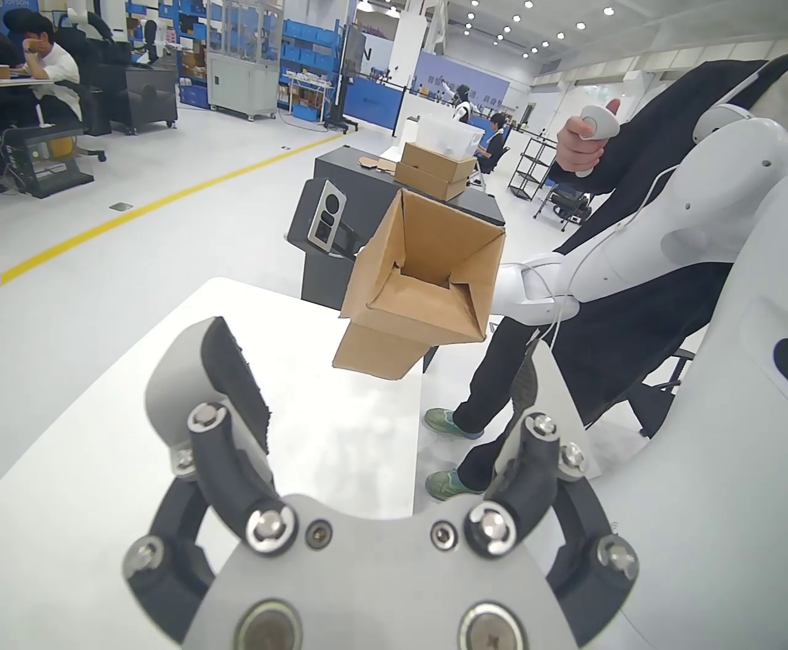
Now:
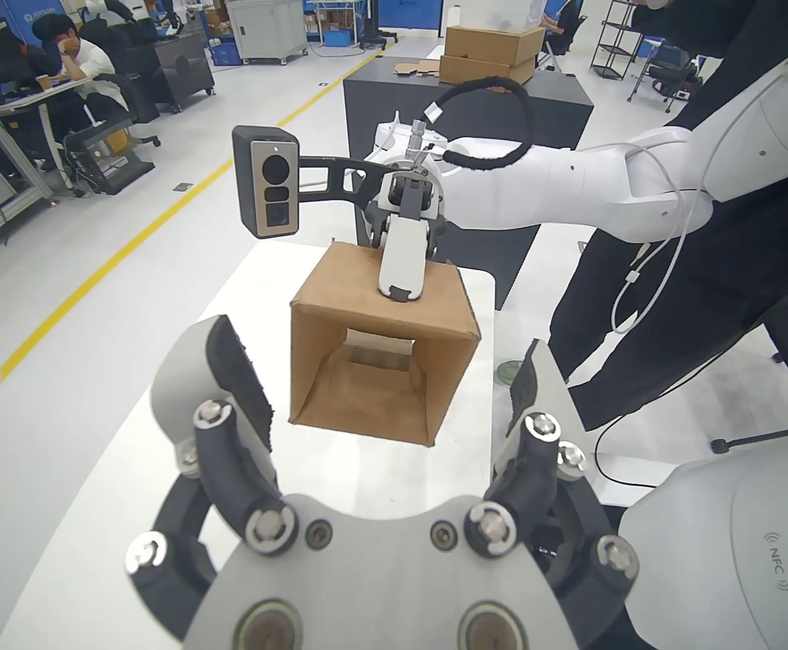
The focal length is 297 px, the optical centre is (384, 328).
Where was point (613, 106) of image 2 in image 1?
[522, 220]
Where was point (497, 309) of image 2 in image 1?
[423, 372]
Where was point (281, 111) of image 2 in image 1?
[241, 161]
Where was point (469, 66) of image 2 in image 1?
[418, 174]
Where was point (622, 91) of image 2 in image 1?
[530, 209]
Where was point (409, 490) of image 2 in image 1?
hidden
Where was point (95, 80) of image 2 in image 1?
[56, 84]
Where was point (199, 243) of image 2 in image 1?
[127, 266]
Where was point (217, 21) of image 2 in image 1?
[192, 64]
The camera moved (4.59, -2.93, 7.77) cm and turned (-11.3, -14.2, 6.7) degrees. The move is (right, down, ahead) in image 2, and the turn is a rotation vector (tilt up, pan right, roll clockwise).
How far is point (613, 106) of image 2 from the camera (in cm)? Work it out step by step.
In image 1: (522, 220)
Lens distortion: too large to triangulate
Depth by eye: about 319.1 cm
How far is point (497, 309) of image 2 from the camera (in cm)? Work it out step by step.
In image 1: (423, 372)
Lens distortion: small
Corrected for the turn = (423, 372) rotated by (11.3, 14.2, -6.7) degrees = (503, 304)
Disparity in x = 503 - 497 = 6 px, too small to triangulate
Depth by eye: about 146.7 cm
